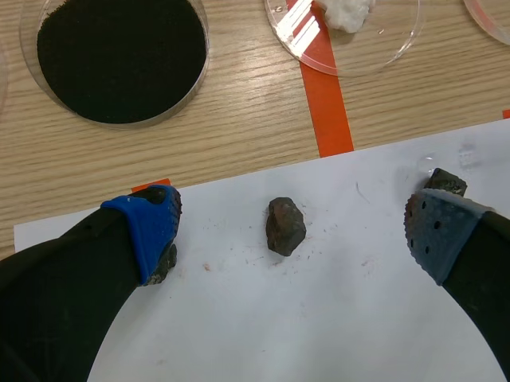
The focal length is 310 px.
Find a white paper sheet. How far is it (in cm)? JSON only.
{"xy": [319, 318], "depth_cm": 17.2}
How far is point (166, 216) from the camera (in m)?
0.112
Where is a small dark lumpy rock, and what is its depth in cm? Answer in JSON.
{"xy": [286, 226], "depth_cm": 15.0}
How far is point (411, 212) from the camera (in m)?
0.113
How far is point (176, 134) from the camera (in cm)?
16.3
